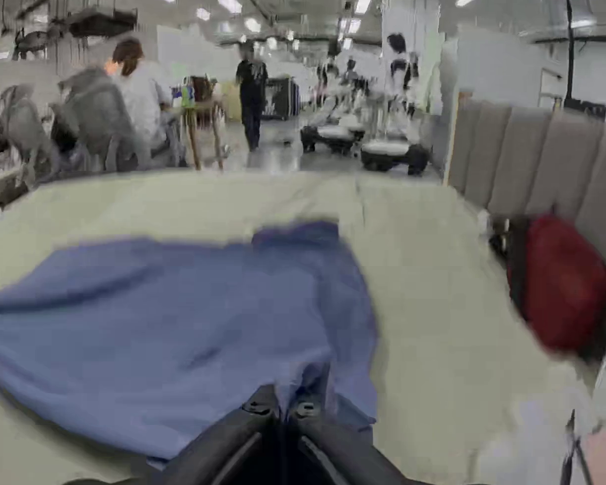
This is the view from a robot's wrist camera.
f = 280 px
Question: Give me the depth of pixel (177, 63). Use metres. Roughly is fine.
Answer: Depth: 5.89 metres.

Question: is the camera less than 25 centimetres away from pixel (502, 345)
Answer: Nope.

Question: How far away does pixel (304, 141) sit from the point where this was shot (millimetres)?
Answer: 3617 millimetres.

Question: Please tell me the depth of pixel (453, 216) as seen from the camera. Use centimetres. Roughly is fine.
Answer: The camera is 70 centimetres from pixel (453, 216).

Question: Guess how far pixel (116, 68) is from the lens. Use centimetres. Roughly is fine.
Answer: Somewhere near 116 centimetres.

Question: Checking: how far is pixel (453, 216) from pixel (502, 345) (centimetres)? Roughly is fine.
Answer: Straight line: 45 centimetres.

